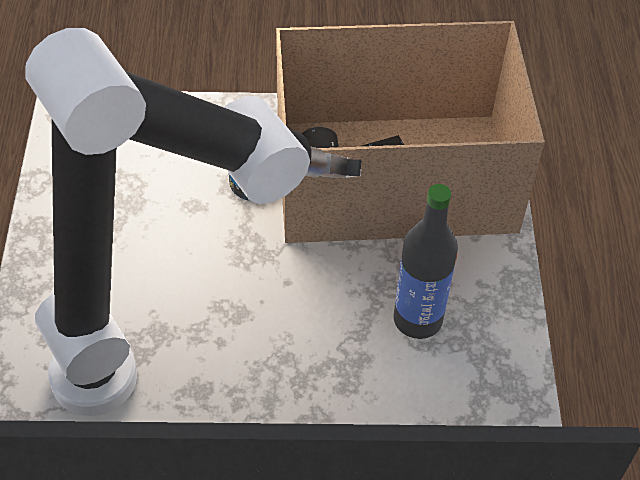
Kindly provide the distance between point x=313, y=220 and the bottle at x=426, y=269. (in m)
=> Around 0.27 m, point to point.
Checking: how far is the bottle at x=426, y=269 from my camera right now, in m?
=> Its depth is about 1.52 m.
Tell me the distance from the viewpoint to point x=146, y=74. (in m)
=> Somewhere near 2.99 m.
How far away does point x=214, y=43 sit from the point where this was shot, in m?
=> 3.07 m from the camera.
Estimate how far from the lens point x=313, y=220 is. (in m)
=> I'd estimate 1.73 m.
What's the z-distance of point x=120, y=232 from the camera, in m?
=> Point x=120, y=232 sits about 1.78 m away.
